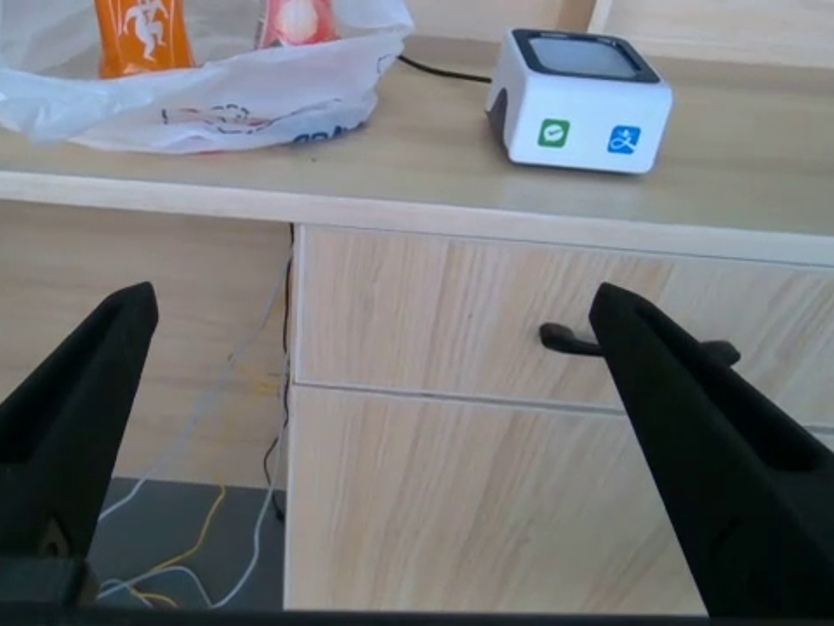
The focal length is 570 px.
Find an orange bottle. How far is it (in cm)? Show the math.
Location: (143, 32)
Edge pixels: (101, 39), (186, 34)
Span in the image = √((186 - 101)² + (39 - 34)²) = 85 px
Real span ≈ 5.5 cm
Distance from the camera = focal length × real span / span in the image = 570 × 5.5 / 85 = 36.9 cm
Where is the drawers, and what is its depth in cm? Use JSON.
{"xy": [541, 355], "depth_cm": 39.0}
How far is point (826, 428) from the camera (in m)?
0.43
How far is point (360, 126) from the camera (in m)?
0.41
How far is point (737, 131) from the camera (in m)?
0.47
